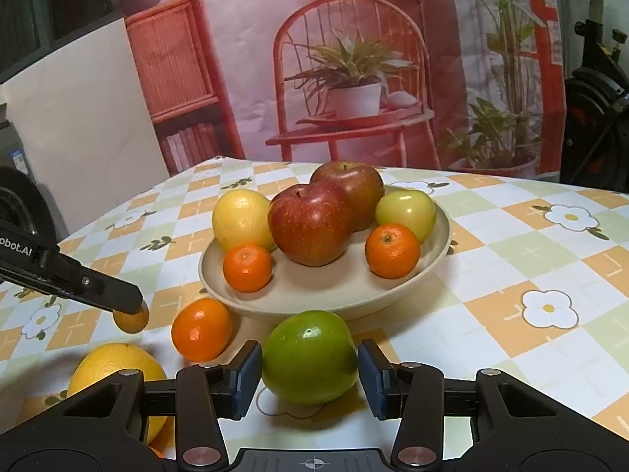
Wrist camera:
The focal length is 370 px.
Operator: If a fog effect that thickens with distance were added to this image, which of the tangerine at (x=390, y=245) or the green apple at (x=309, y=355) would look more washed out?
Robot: the tangerine
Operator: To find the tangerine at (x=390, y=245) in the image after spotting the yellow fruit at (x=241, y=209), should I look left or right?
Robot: right
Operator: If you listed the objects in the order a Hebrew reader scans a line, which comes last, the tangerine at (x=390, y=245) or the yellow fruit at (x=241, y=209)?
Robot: the yellow fruit
